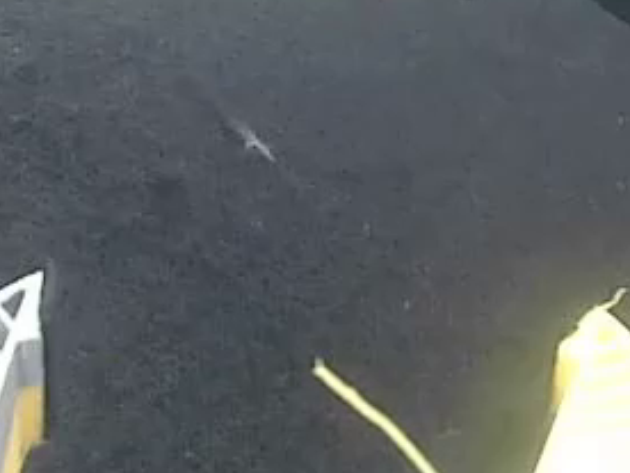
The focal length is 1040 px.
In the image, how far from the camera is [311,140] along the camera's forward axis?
1.012 ft

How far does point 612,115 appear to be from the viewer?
0.39m

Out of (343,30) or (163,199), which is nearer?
(163,199)

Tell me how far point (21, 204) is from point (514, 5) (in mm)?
236

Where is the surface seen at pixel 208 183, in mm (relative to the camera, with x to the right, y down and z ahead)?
(-28, -14, 279)

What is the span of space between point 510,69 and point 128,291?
0.19m

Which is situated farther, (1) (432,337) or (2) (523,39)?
(2) (523,39)

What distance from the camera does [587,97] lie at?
0.39 meters

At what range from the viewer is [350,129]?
0.32m

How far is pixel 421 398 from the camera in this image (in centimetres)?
26.7

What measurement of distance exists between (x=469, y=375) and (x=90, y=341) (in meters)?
0.10

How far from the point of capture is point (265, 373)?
0.819ft

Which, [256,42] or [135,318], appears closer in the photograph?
[135,318]

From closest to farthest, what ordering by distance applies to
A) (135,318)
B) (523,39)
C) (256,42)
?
(135,318)
(256,42)
(523,39)

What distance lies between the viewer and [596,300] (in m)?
0.32

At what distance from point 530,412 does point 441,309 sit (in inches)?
1.31

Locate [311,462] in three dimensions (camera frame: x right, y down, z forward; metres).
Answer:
(-0.001, 0.050, 0.241)

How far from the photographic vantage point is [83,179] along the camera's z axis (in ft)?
0.85

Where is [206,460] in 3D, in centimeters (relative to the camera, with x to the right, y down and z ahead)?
(-2.4, 4.8, 22.9)

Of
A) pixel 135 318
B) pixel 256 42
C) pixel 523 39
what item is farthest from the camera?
pixel 523 39

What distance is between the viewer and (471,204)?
1.059 ft

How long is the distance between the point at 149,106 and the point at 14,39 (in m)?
0.04
